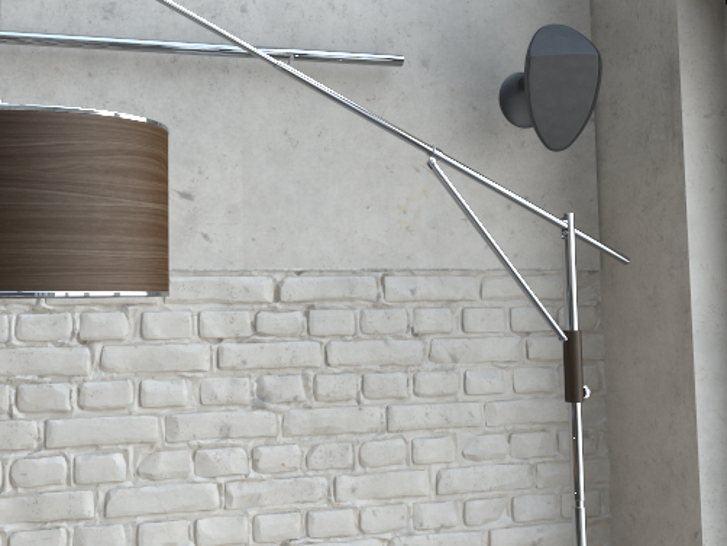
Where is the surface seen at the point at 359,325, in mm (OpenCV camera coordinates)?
(-10, 123, 3092)

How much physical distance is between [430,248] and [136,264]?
4.49 feet

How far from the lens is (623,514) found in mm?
3328

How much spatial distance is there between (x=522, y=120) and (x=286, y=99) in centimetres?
64

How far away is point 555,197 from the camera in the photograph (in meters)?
3.33

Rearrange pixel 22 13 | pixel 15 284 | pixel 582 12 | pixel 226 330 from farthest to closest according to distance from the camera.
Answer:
pixel 582 12, pixel 226 330, pixel 22 13, pixel 15 284

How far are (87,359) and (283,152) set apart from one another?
2.19 ft

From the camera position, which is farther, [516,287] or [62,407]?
[516,287]

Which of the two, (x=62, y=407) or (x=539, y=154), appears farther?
(x=539, y=154)

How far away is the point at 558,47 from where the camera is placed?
9.85 feet

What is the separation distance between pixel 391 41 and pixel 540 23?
436 mm

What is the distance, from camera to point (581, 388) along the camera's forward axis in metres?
2.89

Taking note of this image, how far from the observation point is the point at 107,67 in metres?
2.84

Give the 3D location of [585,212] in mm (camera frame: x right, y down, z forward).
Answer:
(569, -160, 3369)

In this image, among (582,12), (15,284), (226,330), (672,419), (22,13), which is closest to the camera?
(15,284)

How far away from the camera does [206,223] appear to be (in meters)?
2.93

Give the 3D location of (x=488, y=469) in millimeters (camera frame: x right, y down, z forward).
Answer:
(301, 477, 3226)

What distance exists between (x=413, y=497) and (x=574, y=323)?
60cm

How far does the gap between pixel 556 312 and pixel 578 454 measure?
1.76 feet

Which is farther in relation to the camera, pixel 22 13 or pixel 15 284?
pixel 22 13

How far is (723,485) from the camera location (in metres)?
3.10

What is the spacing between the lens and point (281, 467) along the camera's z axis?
299 cm

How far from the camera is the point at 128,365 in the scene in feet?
9.33
